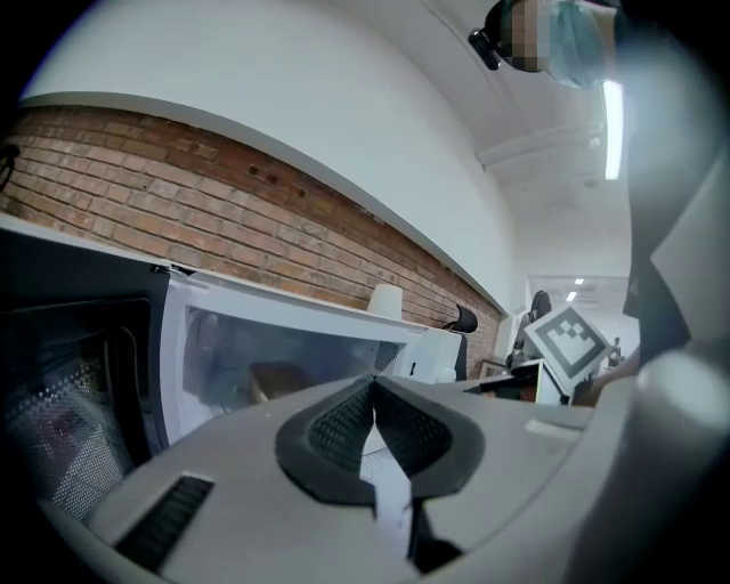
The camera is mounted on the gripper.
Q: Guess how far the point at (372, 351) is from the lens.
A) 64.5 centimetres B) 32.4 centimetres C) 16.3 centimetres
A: B) 32.4 centimetres
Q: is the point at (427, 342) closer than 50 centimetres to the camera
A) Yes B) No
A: A) Yes
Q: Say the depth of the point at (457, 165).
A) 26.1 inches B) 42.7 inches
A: B) 42.7 inches
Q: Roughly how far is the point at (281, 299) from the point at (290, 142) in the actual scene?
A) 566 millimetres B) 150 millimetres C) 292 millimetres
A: A) 566 millimetres
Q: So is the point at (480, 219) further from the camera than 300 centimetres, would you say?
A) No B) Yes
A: A) No
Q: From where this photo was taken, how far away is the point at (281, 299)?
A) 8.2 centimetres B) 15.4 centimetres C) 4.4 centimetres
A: B) 15.4 centimetres
